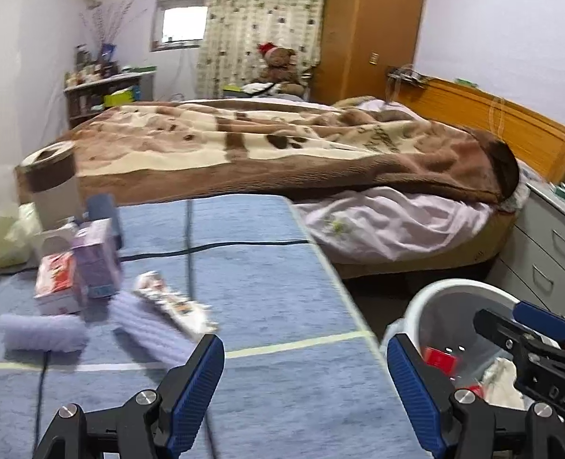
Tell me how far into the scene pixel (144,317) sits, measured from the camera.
Roughly 22.1 centimetres from the viewpoint.
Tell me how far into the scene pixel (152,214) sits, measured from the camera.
Roughly 41.0 centimetres from the viewpoint.
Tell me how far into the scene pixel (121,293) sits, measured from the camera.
Roughly 23.8 centimetres from the viewpoint.
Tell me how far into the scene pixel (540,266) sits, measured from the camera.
Roughly 63.4 centimetres from the viewpoint.
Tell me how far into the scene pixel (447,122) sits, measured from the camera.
Roughly 142.0 centimetres from the viewpoint.
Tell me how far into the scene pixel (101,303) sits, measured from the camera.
Roughly 26.1 centimetres from the viewpoint.
